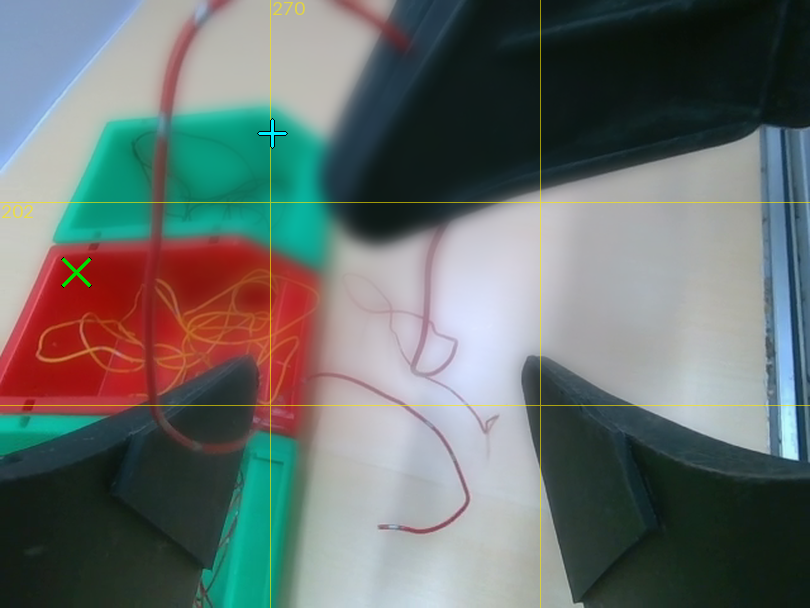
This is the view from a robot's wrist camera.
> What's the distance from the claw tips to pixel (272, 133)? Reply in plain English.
30.5 cm.
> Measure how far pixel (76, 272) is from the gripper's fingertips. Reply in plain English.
That's about 30.2 cm.
